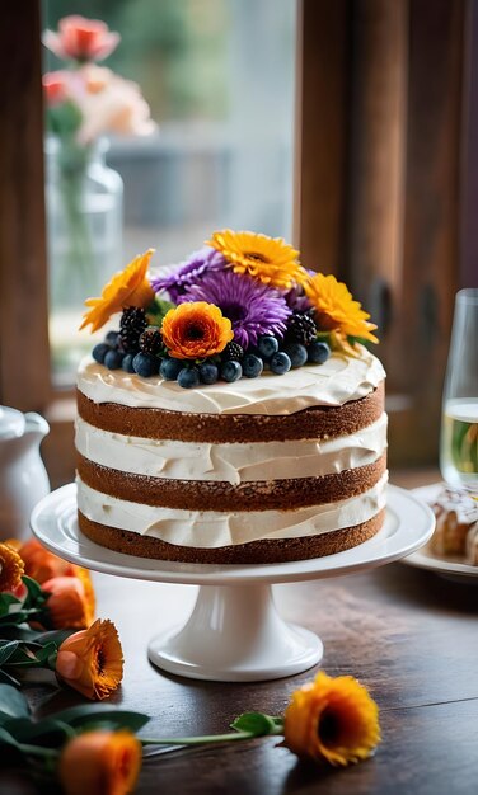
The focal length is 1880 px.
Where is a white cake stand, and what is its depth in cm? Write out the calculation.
Pixel: (234, 591)
Opposite edges: (36, 534), (421, 545)
Apparent size = √((421 − 36)² + (545 − 534)²) = 385 px
Actual size ≈ 28.4 cm
Depth = focal length × actual size / apparent size = 1880 × 28.4 / 385 = 138.7 cm
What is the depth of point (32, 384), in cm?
176.4
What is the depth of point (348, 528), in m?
1.339
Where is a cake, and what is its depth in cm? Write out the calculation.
Pixel: (232, 410)
Opposite edges: (226, 230), (232, 563)
Apparent size = √((232 − 226)² + (563 − 230)²) = 333 px
Actual size ≈ 23.3 cm
Depth = focal length × actual size / apparent size = 1880 × 23.3 / 333 = 131.5 cm
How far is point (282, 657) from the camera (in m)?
1.388
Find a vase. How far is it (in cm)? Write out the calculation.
Pixel: (79, 238)
Opposite edges: (66, 380), (87, 146)
Apparent size = √((87 − 66)² + (380 − 146)²) = 235 px
Actual size ≈ 22.9 cm
Depth = focal length × actual size / apparent size = 1880 × 22.9 / 235 = 183.2 cm
